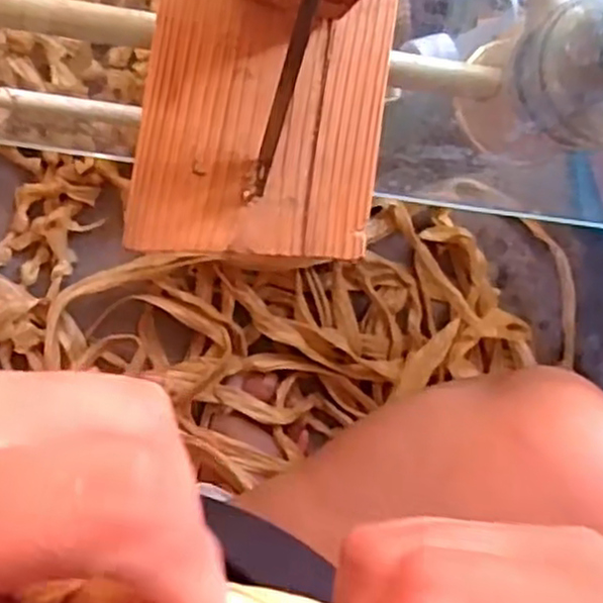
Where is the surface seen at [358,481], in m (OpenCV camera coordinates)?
(0.027, 0.090, 0.399)

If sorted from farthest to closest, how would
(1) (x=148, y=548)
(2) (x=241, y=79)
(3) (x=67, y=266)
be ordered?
(3) (x=67, y=266) > (2) (x=241, y=79) > (1) (x=148, y=548)

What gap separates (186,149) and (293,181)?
1.60 inches

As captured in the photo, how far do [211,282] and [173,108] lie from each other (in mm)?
479

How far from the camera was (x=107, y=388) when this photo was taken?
0.490ft

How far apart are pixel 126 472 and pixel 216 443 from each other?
0.603 meters

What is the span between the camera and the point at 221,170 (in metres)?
0.263

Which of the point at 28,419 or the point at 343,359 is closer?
the point at 28,419

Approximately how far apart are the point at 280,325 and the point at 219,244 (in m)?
0.471

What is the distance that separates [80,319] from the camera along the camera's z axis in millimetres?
702

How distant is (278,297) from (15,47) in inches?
13.67

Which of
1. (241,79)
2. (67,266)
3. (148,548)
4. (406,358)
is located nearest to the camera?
(148,548)

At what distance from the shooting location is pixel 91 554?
0.380 ft

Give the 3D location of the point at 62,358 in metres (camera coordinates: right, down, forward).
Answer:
(-0.225, 0.054, 0.693)

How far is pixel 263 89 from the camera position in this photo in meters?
0.263

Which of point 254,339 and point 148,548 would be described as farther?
point 254,339

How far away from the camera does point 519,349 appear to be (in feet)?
2.724

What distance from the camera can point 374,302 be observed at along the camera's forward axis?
79.0cm

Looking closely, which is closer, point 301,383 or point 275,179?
point 275,179

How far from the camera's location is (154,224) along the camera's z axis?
0.259 m

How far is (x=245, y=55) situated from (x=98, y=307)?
0.488 metres

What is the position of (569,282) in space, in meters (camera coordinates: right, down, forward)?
(0.285, -0.024, 0.851)

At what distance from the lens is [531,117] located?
0.411 metres
